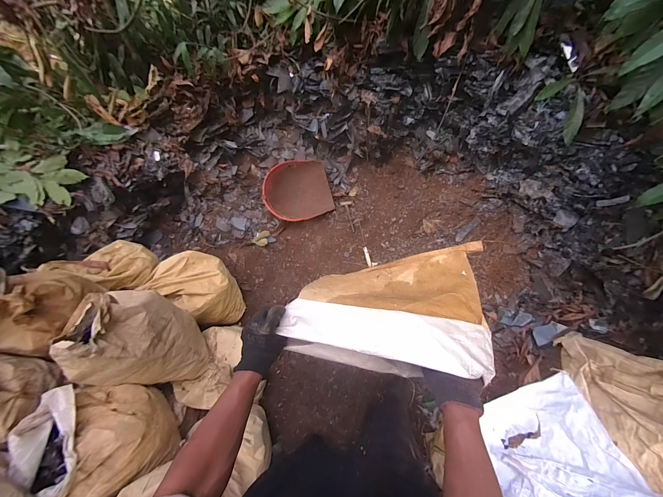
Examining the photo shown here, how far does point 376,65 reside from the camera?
1.497 meters

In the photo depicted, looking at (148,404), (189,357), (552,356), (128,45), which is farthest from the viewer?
(128,45)

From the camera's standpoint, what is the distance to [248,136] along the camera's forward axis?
77.45 inches

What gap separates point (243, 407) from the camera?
0.483m

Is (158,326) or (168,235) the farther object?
(168,235)

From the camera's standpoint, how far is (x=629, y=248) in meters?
0.989

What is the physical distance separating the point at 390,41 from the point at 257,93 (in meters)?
0.952

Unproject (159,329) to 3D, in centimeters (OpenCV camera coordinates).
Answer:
(-56.3, 26.5, 91.3)

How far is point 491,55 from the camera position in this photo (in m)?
1.233

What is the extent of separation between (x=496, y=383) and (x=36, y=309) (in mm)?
1674

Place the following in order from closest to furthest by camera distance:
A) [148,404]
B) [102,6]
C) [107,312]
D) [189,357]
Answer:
[107,312], [148,404], [189,357], [102,6]

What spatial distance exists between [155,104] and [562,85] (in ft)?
6.451

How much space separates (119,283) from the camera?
4.138ft

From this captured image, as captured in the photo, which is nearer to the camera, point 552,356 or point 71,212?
point 552,356

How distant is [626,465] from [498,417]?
0.341 meters

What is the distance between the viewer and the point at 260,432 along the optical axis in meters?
1.045

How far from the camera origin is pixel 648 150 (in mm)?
965

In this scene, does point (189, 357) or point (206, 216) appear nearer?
point (189, 357)

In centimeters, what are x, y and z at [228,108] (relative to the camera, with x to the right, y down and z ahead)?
(-68.1, -92.5, 184.7)

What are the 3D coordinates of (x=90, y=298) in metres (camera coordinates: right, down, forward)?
(-0.691, 0.143, 0.802)

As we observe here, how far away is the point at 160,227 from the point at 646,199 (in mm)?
2138

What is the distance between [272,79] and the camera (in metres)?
1.790

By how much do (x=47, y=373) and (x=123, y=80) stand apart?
1.749 meters
